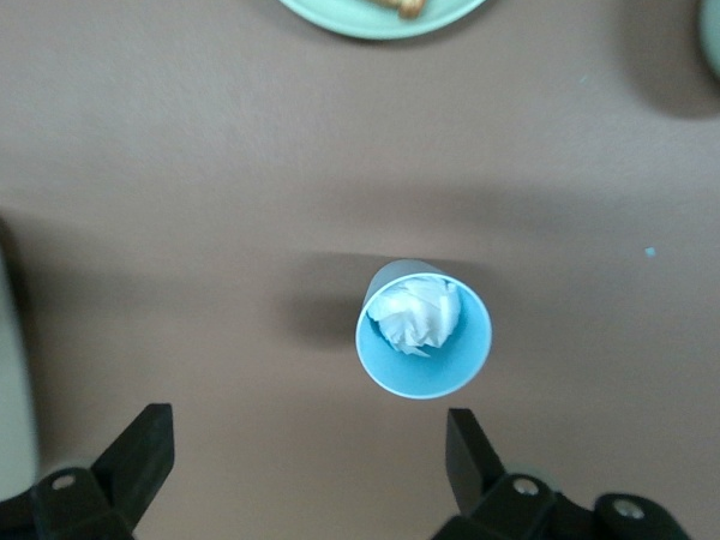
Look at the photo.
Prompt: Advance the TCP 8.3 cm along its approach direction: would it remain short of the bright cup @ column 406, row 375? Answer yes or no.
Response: Yes.

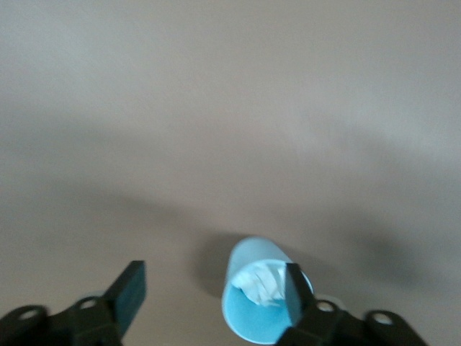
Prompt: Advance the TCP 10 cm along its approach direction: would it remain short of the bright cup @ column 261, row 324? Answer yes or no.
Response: No.

